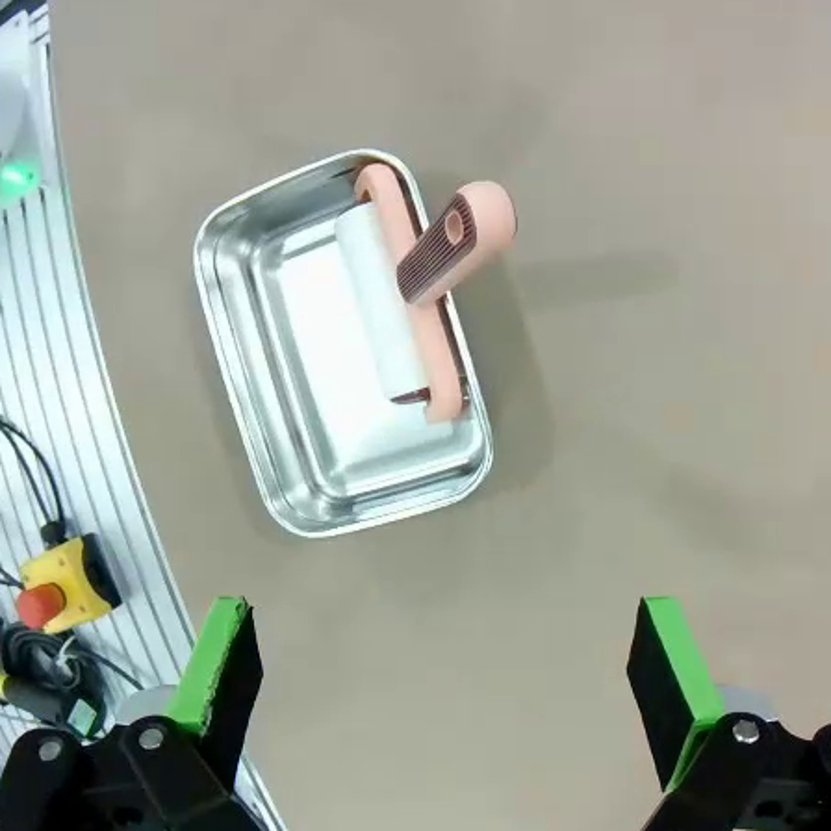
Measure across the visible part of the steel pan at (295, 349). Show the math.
Actual span ≈ 18.6 cm
Edge pixels: (286, 174), (394, 519)
Span in the image = √((394 − 286)² + (519 − 174)²) = 362 px
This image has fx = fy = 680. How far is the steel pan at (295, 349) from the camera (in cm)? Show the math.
Depth = focal length × actual span ÷ span in the image = 680 × 18.6 ÷ 362 = 34.9 cm
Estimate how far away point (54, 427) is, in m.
0.596
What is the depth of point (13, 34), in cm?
53.2
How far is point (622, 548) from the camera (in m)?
0.376
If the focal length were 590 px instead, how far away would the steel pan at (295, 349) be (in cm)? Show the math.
Depth = focal length × actual span ÷ span in the image = 590 × 18.6 ÷ 362 = 30.3 cm
